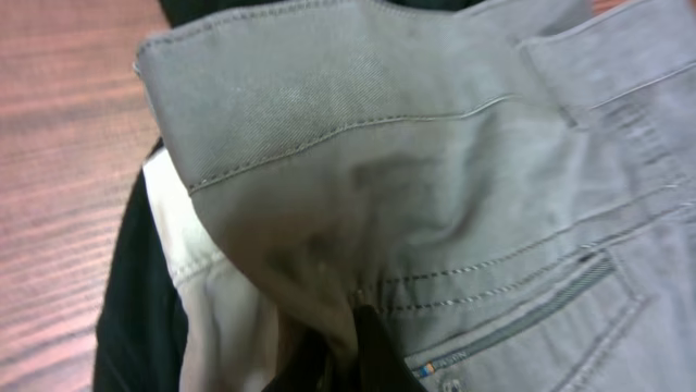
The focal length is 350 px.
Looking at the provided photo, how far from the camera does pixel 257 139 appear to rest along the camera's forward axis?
14.7cm

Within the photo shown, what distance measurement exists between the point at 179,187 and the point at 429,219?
0.107 metres

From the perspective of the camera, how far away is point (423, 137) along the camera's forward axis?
0.166 metres

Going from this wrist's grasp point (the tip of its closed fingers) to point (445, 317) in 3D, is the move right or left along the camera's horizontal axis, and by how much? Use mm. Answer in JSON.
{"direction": "right", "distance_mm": 44}

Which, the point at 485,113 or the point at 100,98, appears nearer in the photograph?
the point at 100,98

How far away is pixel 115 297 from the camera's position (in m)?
0.129

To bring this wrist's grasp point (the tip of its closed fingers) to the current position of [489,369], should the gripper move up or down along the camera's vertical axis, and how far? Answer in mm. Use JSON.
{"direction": "down", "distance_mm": 43}

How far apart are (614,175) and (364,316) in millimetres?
180

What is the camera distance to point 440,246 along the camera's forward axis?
16.2cm

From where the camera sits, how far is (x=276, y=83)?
154 millimetres

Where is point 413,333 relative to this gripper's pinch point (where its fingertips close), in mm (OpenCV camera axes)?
(29, 24, 53)

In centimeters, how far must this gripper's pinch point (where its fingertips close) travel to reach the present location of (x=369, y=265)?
5.7

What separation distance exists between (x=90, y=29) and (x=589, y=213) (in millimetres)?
250

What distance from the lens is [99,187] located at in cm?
13.7

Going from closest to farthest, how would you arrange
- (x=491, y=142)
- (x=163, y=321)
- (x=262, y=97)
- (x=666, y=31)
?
(x=163, y=321) < (x=262, y=97) < (x=491, y=142) < (x=666, y=31)

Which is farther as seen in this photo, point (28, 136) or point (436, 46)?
point (436, 46)

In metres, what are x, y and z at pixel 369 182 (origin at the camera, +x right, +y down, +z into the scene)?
(0.011, -0.005, 0.156)

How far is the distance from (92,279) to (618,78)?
27.1 cm

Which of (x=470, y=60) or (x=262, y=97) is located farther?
(x=470, y=60)

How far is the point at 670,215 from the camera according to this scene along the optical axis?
0.188 metres

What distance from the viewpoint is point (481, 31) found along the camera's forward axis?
18.1 cm

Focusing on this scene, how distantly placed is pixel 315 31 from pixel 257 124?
0.053m

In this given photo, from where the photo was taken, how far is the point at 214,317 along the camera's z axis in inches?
4.67

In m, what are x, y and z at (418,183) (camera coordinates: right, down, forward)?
(0.034, -0.005, 0.163)

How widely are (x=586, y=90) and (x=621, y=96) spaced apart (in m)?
0.021

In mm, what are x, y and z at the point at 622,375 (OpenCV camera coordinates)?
(137, 89, 172)

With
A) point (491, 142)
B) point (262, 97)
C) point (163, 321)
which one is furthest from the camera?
point (491, 142)
